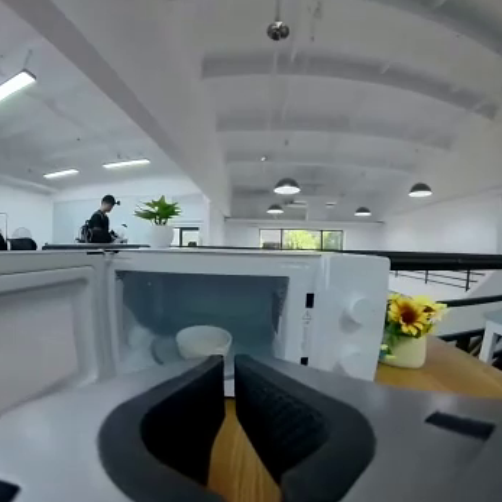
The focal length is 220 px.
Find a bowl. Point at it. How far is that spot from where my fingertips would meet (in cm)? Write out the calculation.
Where the fingertips would meet: at (243, 351), depth: about 11.0 cm
Bowl: at (196, 340), depth: about 37.8 cm
Forward = object depth - fingertip depth = 37.8 - 11.0 = 26.8 cm
Right of the fingertips: about -6.7 cm
Down from the fingertips: about 11.1 cm
Straight-line distance = sqrt(forward^2 + right^2 + down^2) = sqrt(26.8^2 + (-6.7)^2 + 11.1^2) = 29.8 cm
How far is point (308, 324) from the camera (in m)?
0.31
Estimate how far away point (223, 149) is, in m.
5.11
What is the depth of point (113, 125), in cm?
366.3
